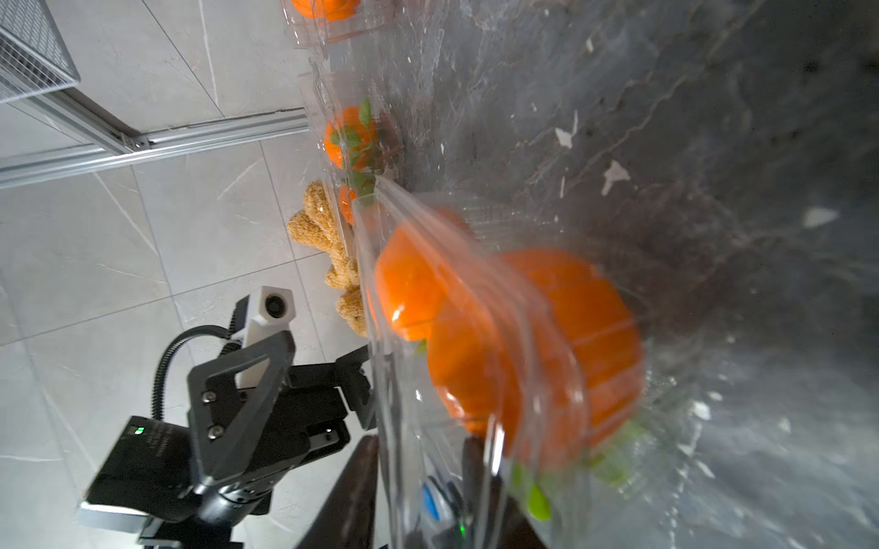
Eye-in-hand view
Versus the orange located at (x=355, y=132), is the container located at (x=459, y=444) closer or farther in camera depth? Answer in JSON.
Answer: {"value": "closer"}
In this image, should the gripper shift left or right to widen the gap between itself and the orange located at (x=355, y=132)? Answer in JSON.
Answer: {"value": "right"}
With respect to the picture, does the orange located at (x=355, y=132) head down or up to reach the container located at (x=459, y=444)? Answer in JSON.
Answer: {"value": "down"}
